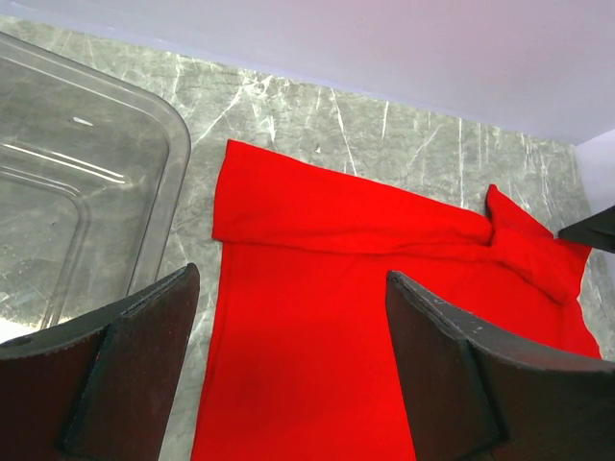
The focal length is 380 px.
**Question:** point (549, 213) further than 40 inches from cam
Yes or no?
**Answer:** no

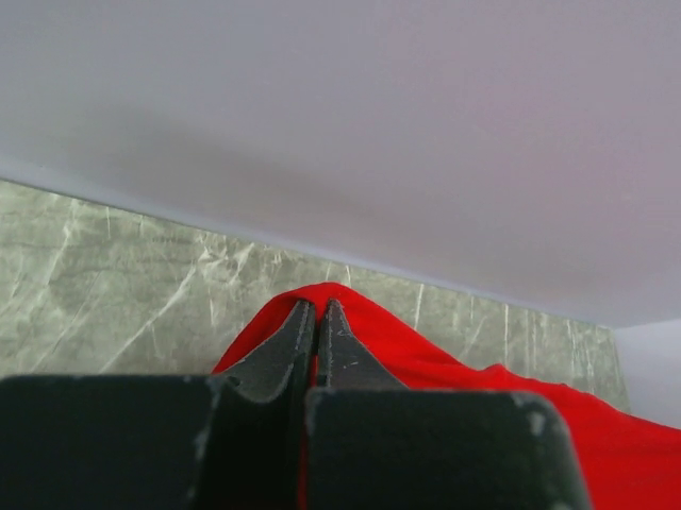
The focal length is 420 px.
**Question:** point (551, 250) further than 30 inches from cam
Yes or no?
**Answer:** no

